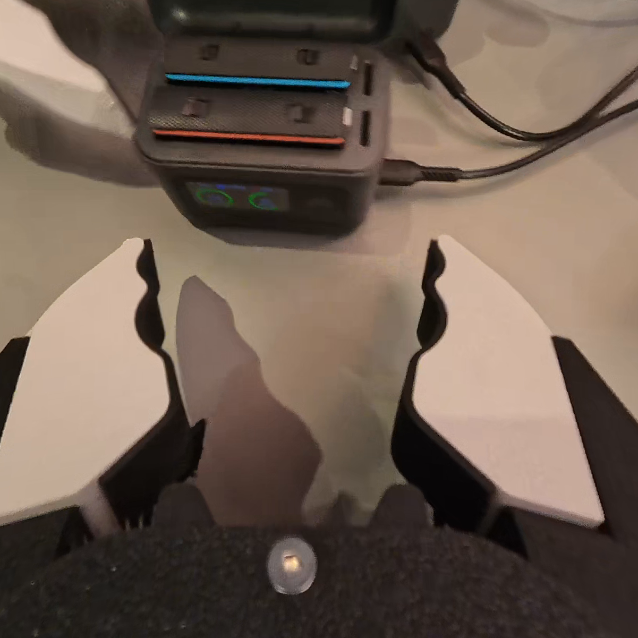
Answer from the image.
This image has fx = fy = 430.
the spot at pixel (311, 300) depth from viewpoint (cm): 16
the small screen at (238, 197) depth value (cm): 13
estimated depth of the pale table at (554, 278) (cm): 16
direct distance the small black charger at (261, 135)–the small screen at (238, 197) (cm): 3
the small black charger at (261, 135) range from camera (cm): 11
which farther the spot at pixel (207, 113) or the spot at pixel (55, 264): spot at pixel (55, 264)
